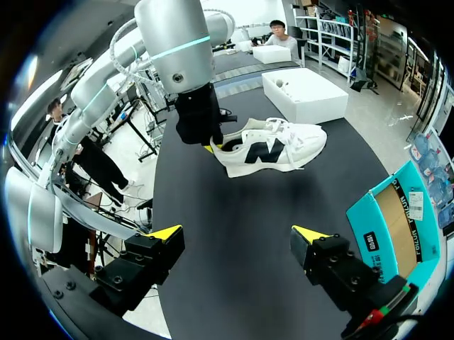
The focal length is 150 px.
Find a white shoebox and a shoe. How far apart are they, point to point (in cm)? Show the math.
White shoebox: at (313, 104), depth ~ 49.1 cm
Shoe: at (278, 144), depth ~ 32.2 cm
Difference across the image ~ 29.7 cm
Depth difference = 49.1 - 32.2 = 16.9 cm
Distance = sqrt(difference across the image**2 + depth difference**2) = sqrt(29.7**2 + 16.9**2) = 34.2 cm
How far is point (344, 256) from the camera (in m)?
0.058
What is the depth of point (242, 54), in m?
1.543
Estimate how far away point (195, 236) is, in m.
0.446
